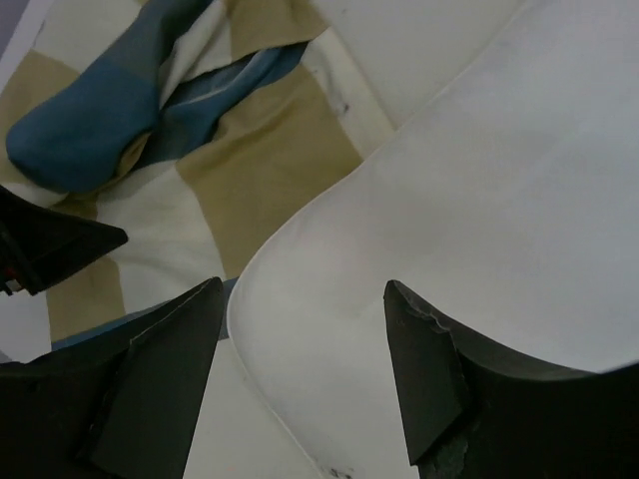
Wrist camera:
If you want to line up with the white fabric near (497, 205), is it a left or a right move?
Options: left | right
right
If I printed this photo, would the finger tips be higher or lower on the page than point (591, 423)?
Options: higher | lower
higher
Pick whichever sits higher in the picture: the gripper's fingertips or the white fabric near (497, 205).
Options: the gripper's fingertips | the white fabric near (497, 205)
the white fabric near (497, 205)
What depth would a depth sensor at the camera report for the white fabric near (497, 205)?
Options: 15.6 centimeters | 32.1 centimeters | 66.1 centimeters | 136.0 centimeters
32.1 centimeters
